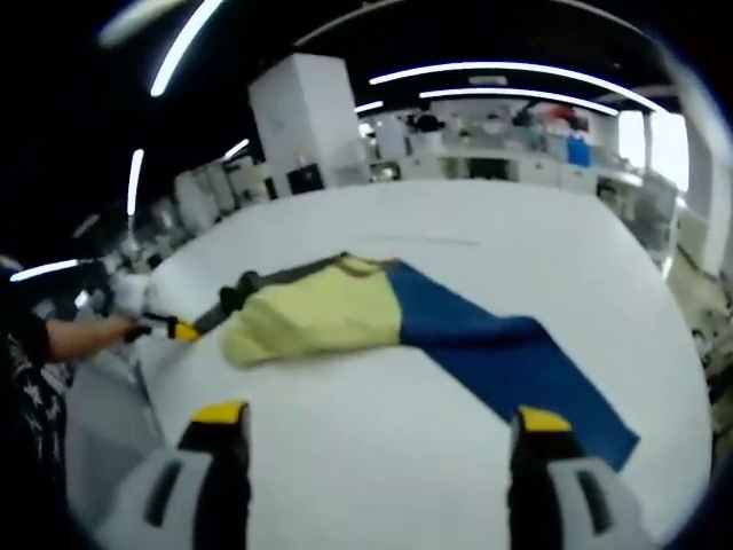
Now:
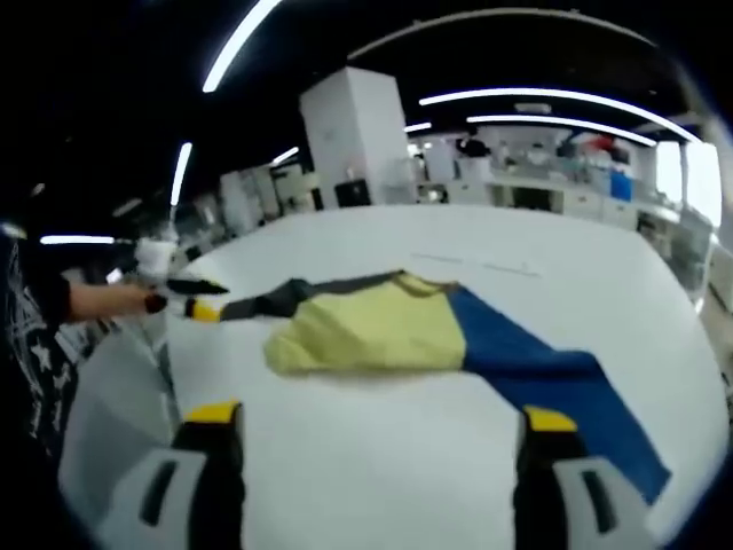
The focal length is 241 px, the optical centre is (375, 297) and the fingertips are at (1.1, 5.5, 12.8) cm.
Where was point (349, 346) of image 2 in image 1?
[292, 333]
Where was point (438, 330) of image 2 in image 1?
[376, 308]
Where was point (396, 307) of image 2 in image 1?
[339, 290]
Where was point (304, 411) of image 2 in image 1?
[261, 400]
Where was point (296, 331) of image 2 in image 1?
[244, 326]
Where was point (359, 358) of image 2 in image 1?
[303, 343]
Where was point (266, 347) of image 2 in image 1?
[223, 344]
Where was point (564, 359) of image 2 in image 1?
[506, 325]
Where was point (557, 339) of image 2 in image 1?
[499, 306]
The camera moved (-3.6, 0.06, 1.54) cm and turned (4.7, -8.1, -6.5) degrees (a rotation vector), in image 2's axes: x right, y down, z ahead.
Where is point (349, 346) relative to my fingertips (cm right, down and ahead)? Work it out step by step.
Match in image 1: (292, 333)
Lens distortion: too large to triangulate
Depth ≈ 26.5 cm
Right of the camera = (x − centre x) × depth ÷ focal length = (349 − 375) × 26.5 ÷ 241 = -2.9 cm
Down from the camera = (y − centre y) × depth ÷ focal length = (346 − 297) × 26.5 ÷ 241 = 5.4 cm
Offset = (right, down, depth) − fingertips = (-2.9, 5.4, 26.5) − (1.1, 5.5, 12.8) = (-4.0, -0.1, 13.7) cm
Between the fingers? no
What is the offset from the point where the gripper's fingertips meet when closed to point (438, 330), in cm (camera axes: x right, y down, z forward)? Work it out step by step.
Match in image 1: (376, 308)
Lens distortion: small
Corrected for the turn = (376, 308) rotated by (-4.7, 8.1, 6.5) degrees = (408, 330)
Shift in x = 408 − 438 = -30 px
Pixels from centre = 408 − 375 = 33 px
Depth = (focal length × move right − pixels from centre × move ahead) ÷ shift = (241 × (-3.6) − 33 × 1.54) ÷ (-30) = (-867.6 − 50.82) ÷ (-30) = -918.42 ÷ (-30) = 30.6 cm
Right of the camera = (x − centre x) × depth ÷ focal length = (438 − 375) × 30.6 ÷ 241 = 8.0 cm
Down from the camera = (y − centre y) × depth ÷ focal length = (330 − 297) × 30.6 ÷ 241 = 4.2 cm
Offset = (right, down, depth) − fingertips = (8.0, 4.2, 30.6) − (1.1, 5.5, 12.8) = (6.9, -1.3, 17.8) cm
Between the fingers? no
